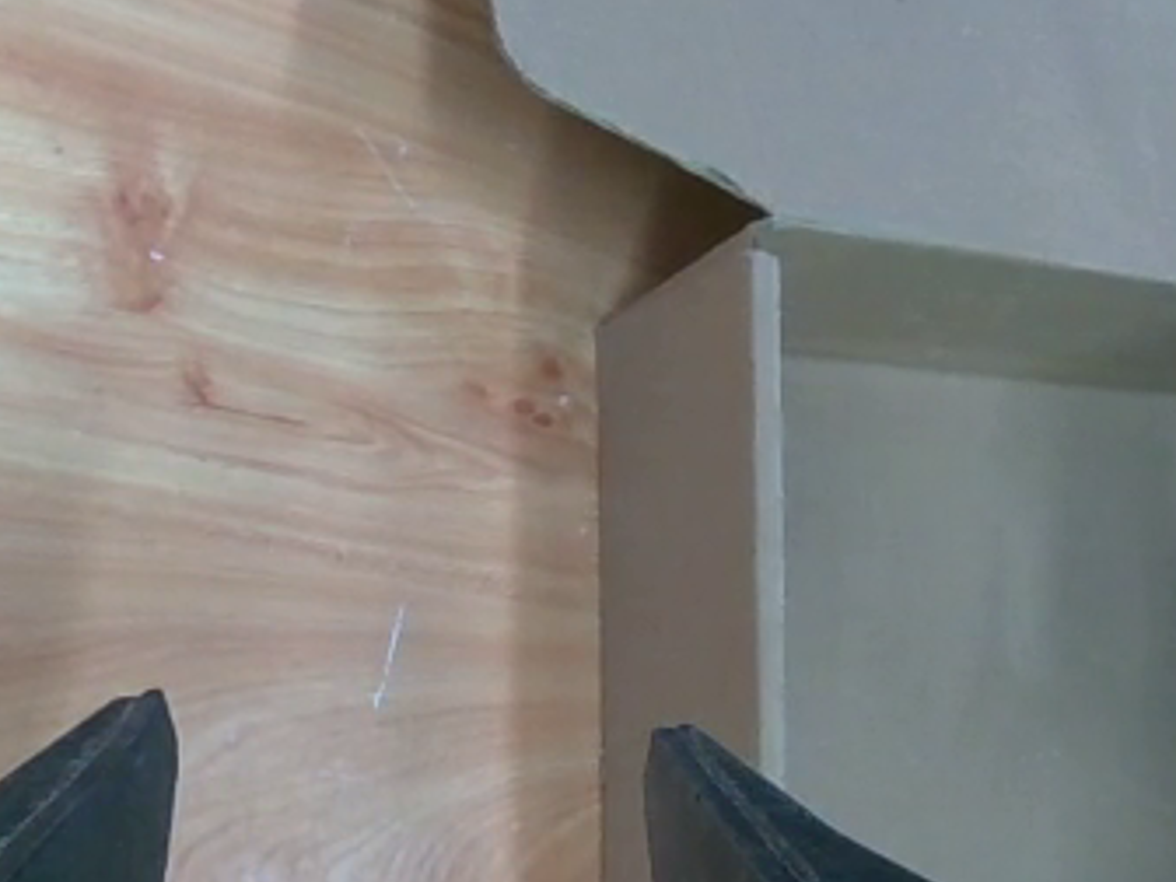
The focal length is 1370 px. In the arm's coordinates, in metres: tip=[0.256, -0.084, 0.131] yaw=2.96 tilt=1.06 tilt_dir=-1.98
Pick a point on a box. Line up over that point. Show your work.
Box: pixel (1055, 509)
Spot straight below the gripper: (167, 742)
Gap right in the picture: about 0.226 m
Gap up in the picture: about 0.066 m
Picture right, in the arm's axes = (cos(yaw), sin(yaw)) = (cos(2.96), sin(2.96)) = (-0.984, 0.181)
Picture up, in the arm's axes = (-sin(yaw), cos(yaw)) = (-0.181, -0.984)
Move = gap right * picture right + gap up * picture up = 0.226 * (-0.984, 0.181) + 0.066 * (-0.181, -0.984) = (-0.234, -0.024) m
Target = tip + move = (0.256, -0.084) + (-0.234, -0.024) = (0.022, -0.108) m
Distance to move = sqrt((-0.234)^2 + (-0.024)^2) = 0.235 m
Lined up already (within 0.02 m)? 0.235 >= 0.02, so no
